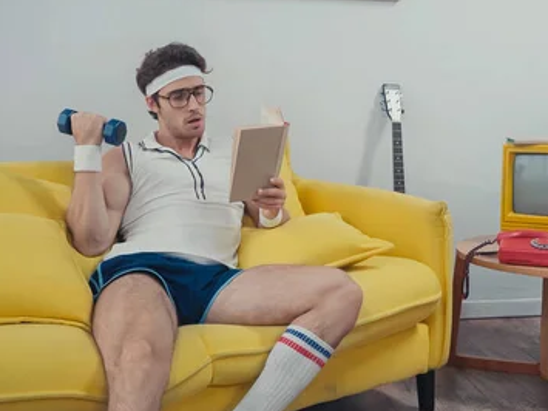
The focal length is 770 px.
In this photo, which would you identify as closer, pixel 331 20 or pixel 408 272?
pixel 408 272

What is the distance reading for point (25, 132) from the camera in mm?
2502

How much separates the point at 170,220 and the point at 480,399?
105cm

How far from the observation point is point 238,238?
2.06 meters

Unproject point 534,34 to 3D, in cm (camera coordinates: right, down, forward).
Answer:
(102, -67, 295)

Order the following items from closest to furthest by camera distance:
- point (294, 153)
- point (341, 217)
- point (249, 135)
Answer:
point (249, 135), point (341, 217), point (294, 153)

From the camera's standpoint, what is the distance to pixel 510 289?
3.08 meters

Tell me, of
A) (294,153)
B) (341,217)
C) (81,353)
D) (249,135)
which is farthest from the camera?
(294,153)

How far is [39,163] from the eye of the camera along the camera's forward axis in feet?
7.21

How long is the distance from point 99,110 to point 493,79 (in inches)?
58.4

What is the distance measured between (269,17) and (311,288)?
1.27m

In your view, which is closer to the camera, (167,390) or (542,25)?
(167,390)

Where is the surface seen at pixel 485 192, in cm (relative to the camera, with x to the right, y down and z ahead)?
(83, -5, 299)

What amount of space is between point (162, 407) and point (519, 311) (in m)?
1.97

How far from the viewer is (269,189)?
2.04 m

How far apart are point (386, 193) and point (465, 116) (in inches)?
32.8

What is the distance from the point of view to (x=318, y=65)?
2755mm

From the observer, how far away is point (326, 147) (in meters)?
2.81

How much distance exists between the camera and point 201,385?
1.58m

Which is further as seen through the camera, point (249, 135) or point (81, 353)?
point (249, 135)

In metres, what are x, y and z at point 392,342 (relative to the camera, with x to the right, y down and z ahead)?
(0.31, 0.36, 2.01)

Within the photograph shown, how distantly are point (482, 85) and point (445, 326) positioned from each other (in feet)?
3.85

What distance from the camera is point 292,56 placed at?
2724 mm
